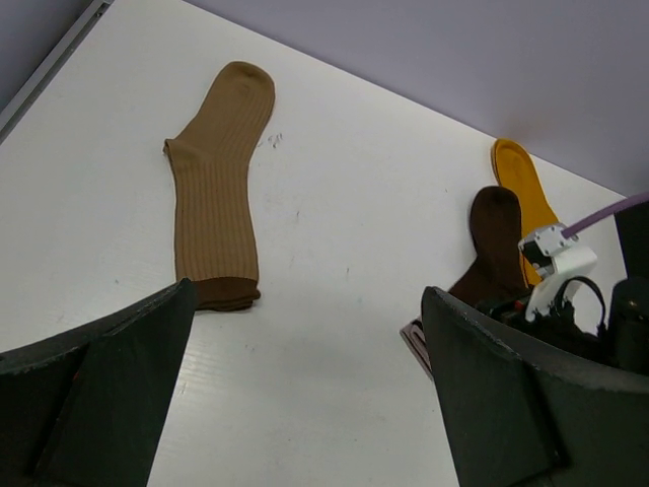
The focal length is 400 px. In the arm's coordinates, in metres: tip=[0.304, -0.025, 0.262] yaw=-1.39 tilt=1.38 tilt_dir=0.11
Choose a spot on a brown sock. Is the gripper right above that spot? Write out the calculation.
Brown sock: at (210, 154)
Where the gripper would land: (222, 386)
Error right in the picture ≈ -0.046 m
Error up in the picture ≈ 0.242 m
Picture right, in the arm's axes = (cos(yaw), sin(yaw)) = (cos(-1.39), sin(-1.39)) = (0.180, -0.984)
Picture up, in the arm's axes = (-sin(yaw), cos(yaw)) = (0.984, 0.180)
Move = error right * picture right + error up * picture up = -0.046 * (0.180, -0.984) + 0.242 * (0.984, 0.180) = (0.230, 0.089) m
Goal = tip + move = (0.304, -0.025) + (0.230, 0.089) = (0.534, 0.064) m
Length of the move = sqrt(0.230^2 + 0.089^2) = 0.247 m
Lined up (within 0.02 m)? 0.247 >= 0.02, so no
